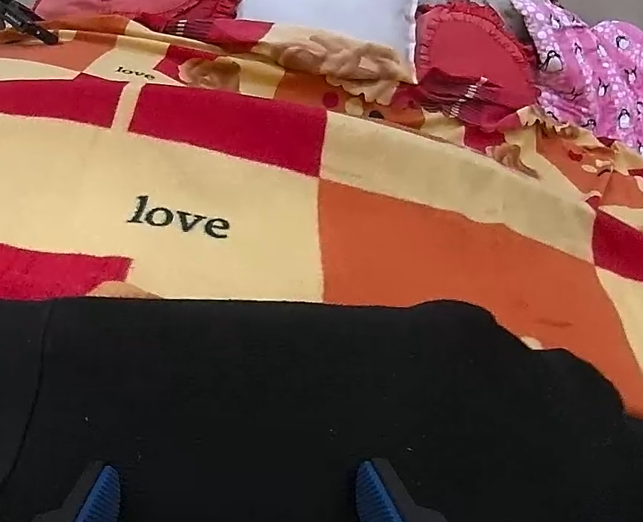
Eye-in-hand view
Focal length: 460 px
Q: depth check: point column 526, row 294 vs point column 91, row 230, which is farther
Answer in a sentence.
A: That's point column 526, row 294.
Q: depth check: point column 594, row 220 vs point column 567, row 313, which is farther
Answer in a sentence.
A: That's point column 594, row 220.
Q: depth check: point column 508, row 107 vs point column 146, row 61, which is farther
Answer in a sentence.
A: That's point column 508, row 107.
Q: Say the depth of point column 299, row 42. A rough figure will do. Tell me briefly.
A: 71 cm from the camera.
